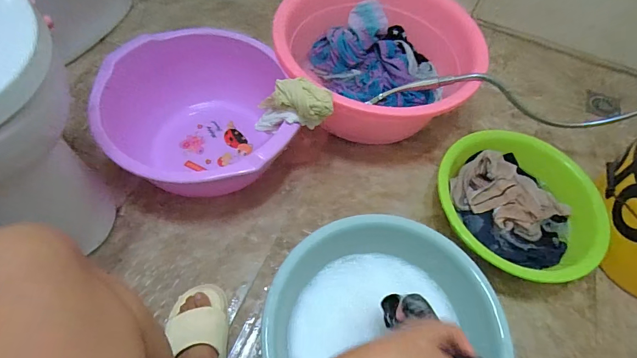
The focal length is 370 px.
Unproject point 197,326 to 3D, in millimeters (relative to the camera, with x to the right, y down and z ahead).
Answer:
(-208, 254, 638)

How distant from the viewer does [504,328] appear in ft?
1.89

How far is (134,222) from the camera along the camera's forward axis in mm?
740

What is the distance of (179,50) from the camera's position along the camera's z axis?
0.78m

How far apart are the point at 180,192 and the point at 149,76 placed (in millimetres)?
249

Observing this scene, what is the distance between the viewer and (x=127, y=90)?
0.71 m

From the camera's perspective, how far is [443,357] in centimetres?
34.5

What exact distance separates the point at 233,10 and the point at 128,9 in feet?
0.90

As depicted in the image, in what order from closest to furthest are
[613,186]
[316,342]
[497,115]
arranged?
[316,342]
[613,186]
[497,115]

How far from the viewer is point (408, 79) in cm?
89.4

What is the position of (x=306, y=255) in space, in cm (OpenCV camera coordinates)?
(-2.0, 12.6, 61.3)

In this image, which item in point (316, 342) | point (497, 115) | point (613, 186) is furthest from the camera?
point (497, 115)

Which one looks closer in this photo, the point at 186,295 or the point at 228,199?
the point at 186,295

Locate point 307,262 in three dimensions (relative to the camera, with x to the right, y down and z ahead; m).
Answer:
(-0.018, 0.139, 0.621)

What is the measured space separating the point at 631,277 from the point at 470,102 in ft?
1.68

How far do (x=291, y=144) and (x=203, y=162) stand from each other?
0.21m

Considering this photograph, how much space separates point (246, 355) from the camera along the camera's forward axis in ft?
2.14

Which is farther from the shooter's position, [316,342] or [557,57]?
[557,57]

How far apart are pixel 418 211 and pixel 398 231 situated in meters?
0.16

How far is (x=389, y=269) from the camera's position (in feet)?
2.24

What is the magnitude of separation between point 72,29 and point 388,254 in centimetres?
83.8

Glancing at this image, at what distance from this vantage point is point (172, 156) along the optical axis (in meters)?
0.80

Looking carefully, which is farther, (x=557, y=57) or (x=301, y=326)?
(x=557, y=57)
